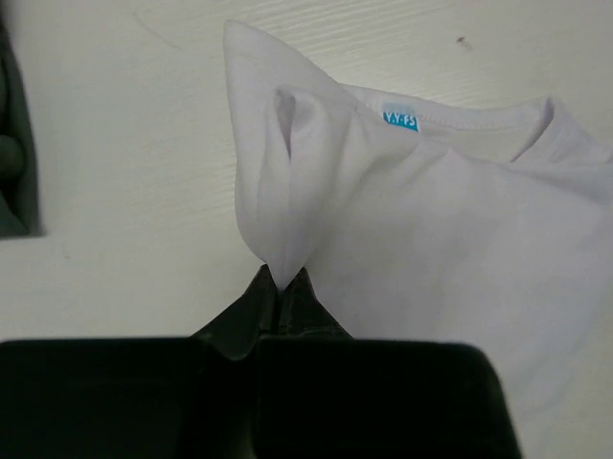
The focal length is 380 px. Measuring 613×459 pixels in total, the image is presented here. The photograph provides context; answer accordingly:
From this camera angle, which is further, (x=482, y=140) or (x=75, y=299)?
(x=75, y=299)

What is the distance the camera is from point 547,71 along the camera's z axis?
0.21m

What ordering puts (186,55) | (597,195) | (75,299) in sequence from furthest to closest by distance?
(75,299), (186,55), (597,195)

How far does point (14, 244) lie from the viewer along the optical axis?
26.1 cm

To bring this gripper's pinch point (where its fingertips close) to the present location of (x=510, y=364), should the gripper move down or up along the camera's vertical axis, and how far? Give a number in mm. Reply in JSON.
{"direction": "down", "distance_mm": 59}

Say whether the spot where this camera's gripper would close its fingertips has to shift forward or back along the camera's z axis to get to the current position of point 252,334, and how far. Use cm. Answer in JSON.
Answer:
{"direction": "back", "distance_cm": 6.8}

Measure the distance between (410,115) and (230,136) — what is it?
0.11 meters

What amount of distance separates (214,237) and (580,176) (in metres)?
0.22

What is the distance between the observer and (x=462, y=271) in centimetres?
21.6

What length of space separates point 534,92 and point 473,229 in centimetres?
8.9

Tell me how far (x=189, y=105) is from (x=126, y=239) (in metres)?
0.10

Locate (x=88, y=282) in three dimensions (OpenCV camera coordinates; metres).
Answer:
(-0.145, 0.034, 0.256)

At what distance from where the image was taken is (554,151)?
209mm

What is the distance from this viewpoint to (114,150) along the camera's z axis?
0.25 meters

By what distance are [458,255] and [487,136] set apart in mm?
70

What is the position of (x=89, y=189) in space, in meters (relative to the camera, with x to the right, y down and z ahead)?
(-0.141, -0.029, 0.251)

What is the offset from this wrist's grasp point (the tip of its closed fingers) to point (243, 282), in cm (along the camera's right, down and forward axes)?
(-3.1, 1.5, 9.4)

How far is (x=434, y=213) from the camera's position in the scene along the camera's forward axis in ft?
0.69

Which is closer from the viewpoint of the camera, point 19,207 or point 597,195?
point 597,195

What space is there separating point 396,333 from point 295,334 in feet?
0.52

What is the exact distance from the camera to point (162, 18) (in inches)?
9.34

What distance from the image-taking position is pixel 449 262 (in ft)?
0.71

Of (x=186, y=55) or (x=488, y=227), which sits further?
(x=186, y=55)

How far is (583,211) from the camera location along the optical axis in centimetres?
20.5

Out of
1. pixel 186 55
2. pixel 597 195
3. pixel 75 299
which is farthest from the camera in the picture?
pixel 75 299

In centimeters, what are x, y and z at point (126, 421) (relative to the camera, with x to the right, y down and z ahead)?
(-1.4, 1.5, 3.0)

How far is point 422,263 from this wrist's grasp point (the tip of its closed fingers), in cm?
10.3
